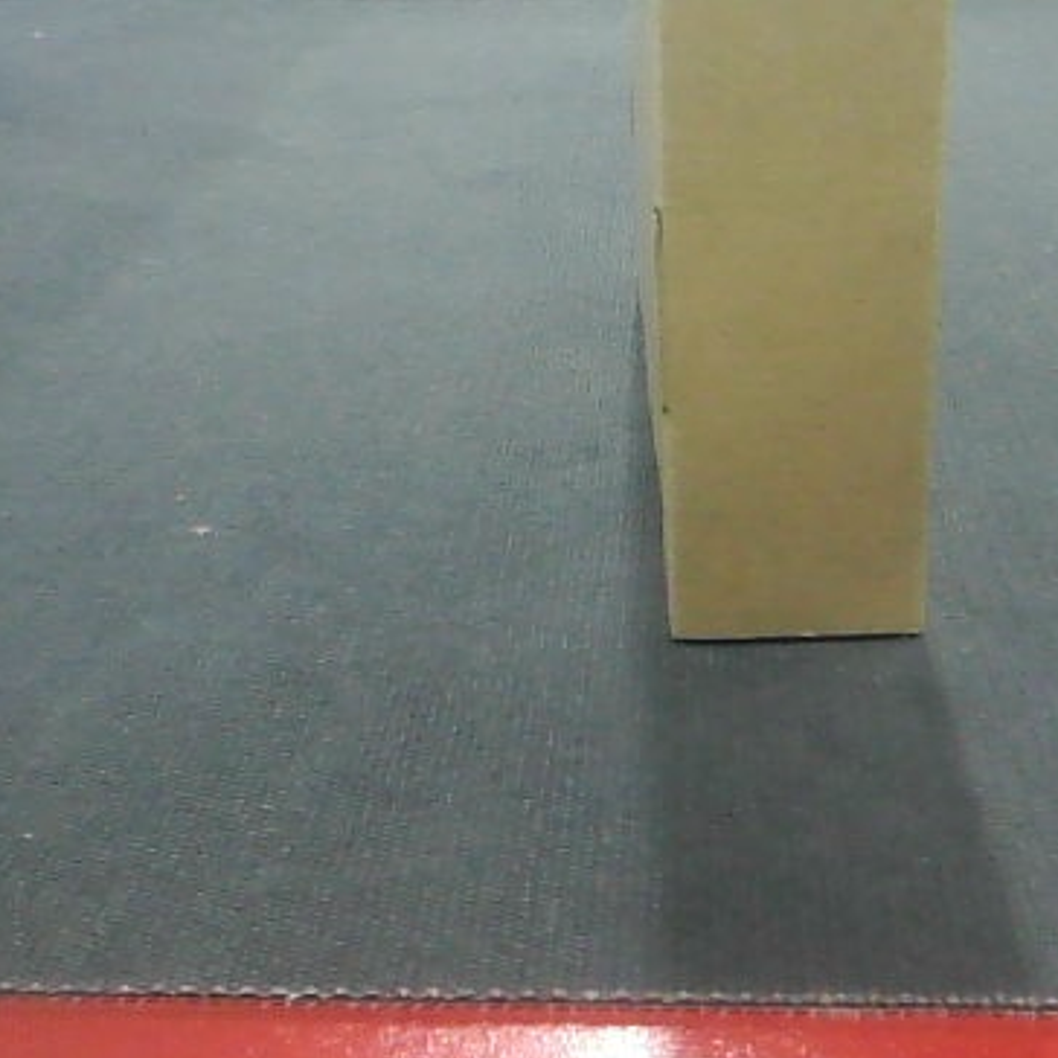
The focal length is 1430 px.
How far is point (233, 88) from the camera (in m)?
0.812
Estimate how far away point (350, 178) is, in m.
0.660
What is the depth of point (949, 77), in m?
0.261
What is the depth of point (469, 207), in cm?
61.9
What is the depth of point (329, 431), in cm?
42.3
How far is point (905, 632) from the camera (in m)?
0.304
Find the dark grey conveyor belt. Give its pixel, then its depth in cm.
(184, 457), 40.6 cm
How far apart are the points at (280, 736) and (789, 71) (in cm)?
16.6
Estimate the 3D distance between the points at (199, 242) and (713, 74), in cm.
37.3
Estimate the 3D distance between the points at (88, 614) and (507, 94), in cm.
50.6
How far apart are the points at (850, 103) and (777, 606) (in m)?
0.107
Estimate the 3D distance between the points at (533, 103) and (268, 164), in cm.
15.7
